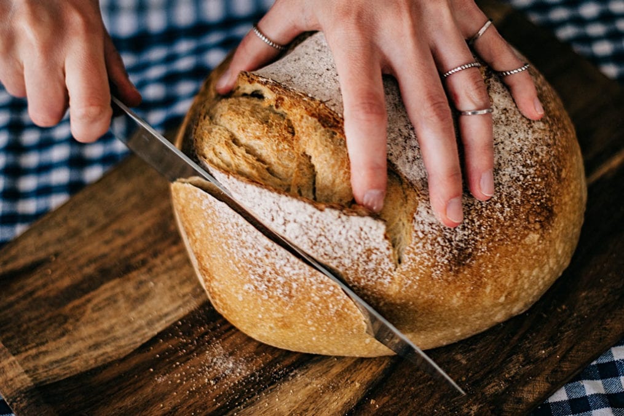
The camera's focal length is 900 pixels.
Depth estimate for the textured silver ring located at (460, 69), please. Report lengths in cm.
44.7 centimeters.
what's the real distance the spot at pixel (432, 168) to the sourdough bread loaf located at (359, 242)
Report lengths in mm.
Just about 50 millimeters.
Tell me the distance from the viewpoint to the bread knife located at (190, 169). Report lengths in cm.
I'd estimate 45.3 centimeters.
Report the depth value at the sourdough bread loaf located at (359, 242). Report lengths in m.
Close to 0.435 meters.
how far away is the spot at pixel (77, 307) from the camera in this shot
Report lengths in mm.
About 521 millimeters from the camera.
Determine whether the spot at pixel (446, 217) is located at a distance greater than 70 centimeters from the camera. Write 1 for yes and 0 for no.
0
